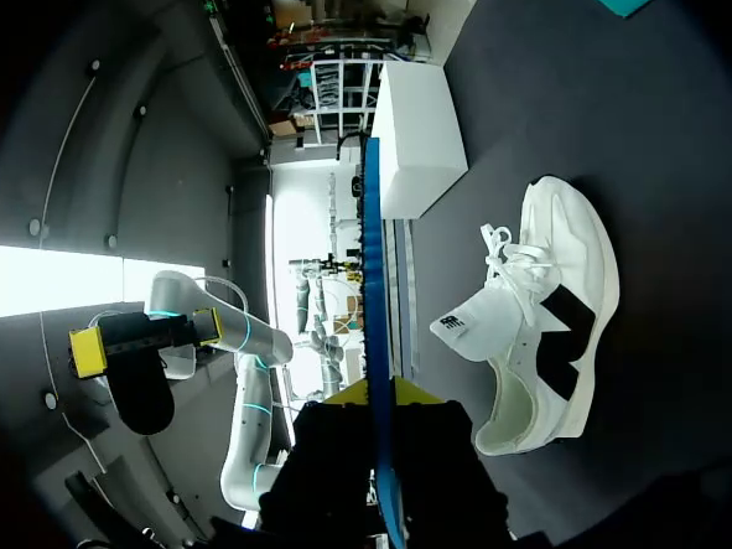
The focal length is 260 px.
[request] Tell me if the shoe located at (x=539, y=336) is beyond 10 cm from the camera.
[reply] Yep.
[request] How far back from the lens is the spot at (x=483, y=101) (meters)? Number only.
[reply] 0.343
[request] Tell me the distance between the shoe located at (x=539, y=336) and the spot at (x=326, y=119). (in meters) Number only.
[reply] 4.948
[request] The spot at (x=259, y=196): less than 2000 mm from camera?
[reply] Nope.
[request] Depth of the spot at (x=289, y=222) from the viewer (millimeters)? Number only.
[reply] 4675
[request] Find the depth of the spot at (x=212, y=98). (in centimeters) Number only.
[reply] 265.5
